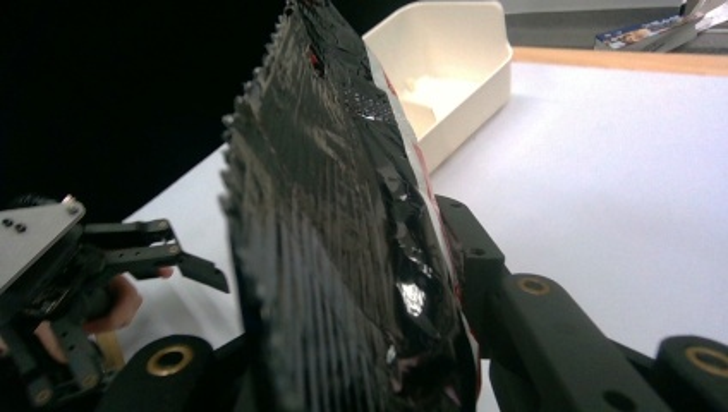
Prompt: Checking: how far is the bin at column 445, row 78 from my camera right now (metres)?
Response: 0.447 m.

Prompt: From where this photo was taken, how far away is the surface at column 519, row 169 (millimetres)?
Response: 315 mm.

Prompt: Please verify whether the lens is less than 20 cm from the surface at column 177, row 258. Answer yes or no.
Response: No.

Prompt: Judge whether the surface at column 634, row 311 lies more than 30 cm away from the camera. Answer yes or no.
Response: No.

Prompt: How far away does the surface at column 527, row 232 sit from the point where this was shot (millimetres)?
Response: 273 mm.

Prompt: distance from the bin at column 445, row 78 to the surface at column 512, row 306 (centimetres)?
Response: 42.1 cm.

